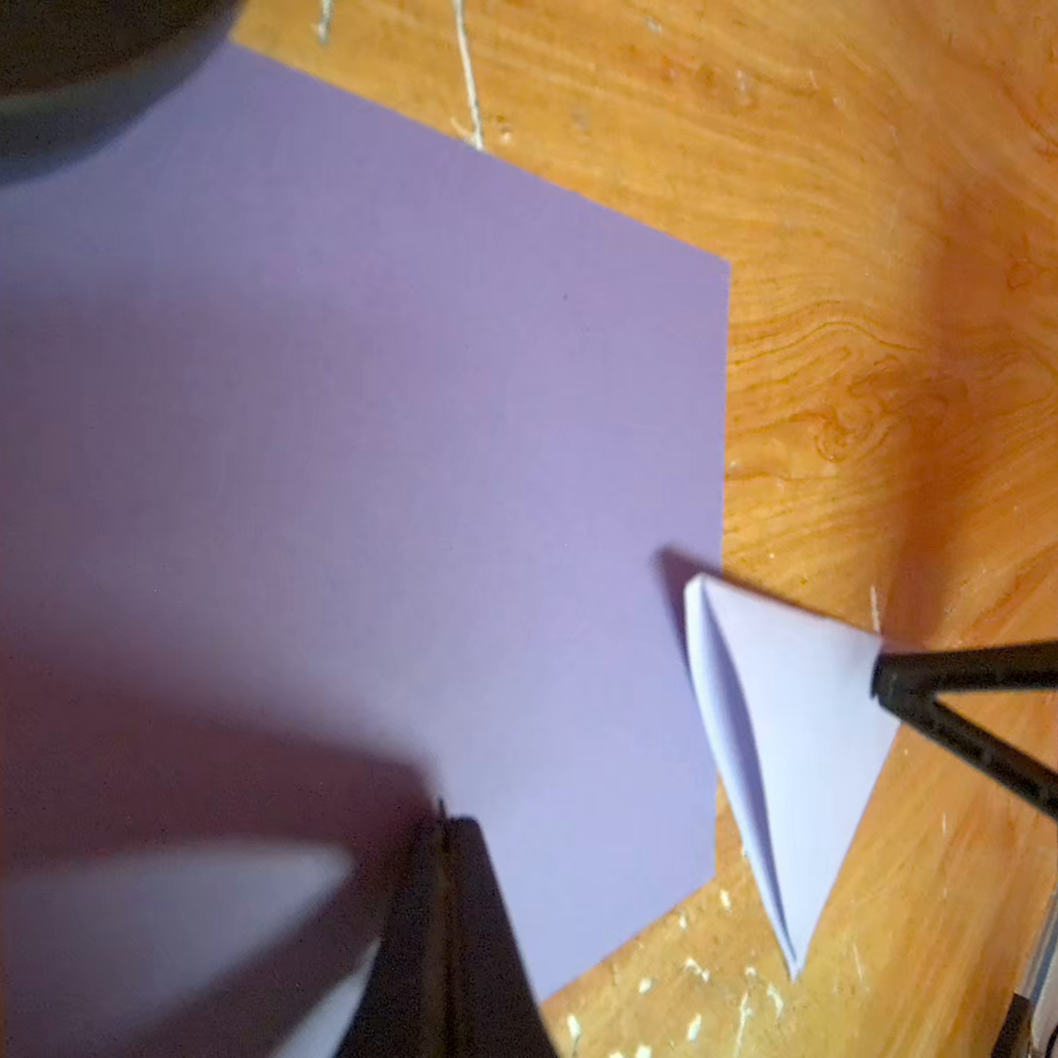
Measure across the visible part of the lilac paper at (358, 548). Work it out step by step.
Real size ≈ 12.0 cm
Opposite edges: (353, 98), (363, 959)
Size in the image = √((363 - 353)² + (959 - 98)²) = 861 px
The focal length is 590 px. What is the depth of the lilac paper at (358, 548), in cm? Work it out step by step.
Depth = focal length × real size / size in the image = 590 × 12.0 / 861 = 8.2 cm
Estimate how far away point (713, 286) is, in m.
0.143
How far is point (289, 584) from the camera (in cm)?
8.2
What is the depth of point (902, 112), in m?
0.216
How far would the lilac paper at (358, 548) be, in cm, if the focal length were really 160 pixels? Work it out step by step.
Depth = focal length × real size / size in the image = 160 × 12.0 / 861 = 2.2 cm
